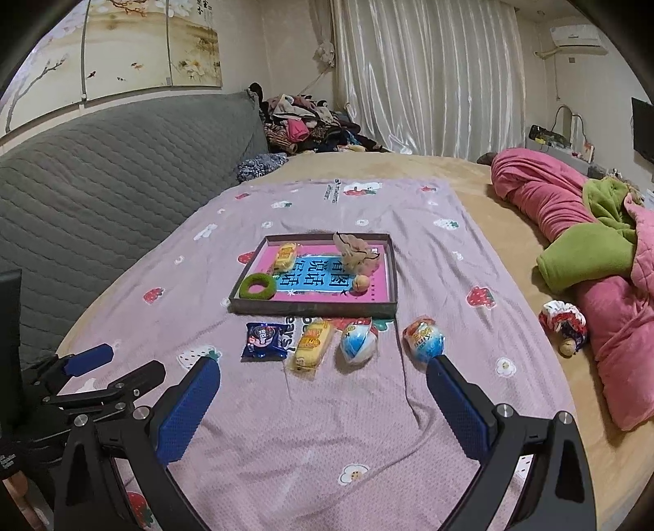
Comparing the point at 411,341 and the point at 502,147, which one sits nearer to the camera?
the point at 411,341

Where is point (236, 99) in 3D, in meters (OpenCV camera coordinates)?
(-0.615, -1.289, 1.304)

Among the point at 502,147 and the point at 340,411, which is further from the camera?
the point at 502,147

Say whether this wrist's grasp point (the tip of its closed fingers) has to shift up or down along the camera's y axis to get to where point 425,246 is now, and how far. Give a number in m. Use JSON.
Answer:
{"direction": "up", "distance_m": 0.127}

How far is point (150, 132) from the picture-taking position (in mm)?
680

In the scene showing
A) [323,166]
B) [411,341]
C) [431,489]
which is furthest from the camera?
[323,166]

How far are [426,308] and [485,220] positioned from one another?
47.9 cm

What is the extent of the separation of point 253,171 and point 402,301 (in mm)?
1200

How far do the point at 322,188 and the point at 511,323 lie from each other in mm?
789

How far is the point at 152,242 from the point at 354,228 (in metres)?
0.713

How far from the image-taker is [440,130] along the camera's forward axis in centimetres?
208.0

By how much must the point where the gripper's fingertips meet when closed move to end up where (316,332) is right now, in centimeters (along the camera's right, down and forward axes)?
(-1.3, 3.2, 23.1)

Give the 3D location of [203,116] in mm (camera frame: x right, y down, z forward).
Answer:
(-636, -888, 984)

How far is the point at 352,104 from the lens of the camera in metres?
2.064

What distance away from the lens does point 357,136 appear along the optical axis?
1986 mm

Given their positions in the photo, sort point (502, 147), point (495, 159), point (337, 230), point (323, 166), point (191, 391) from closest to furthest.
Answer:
point (191, 391) → point (337, 230) → point (495, 159) → point (323, 166) → point (502, 147)

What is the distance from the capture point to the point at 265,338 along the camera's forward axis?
371mm

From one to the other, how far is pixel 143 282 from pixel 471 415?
71.4cm

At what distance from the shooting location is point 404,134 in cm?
213.7

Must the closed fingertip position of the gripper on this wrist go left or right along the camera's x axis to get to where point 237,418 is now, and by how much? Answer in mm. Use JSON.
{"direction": "left", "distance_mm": 114}

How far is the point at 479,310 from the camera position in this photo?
37.8 cm

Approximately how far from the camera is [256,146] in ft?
4.850

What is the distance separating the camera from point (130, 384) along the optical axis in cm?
11.9

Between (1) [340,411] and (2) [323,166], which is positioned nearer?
(1) [340,411]

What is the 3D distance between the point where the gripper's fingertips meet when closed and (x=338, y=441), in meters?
0.186

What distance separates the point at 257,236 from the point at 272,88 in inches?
98.40

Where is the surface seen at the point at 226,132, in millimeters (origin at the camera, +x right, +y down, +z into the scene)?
(-566, -878, 1165)
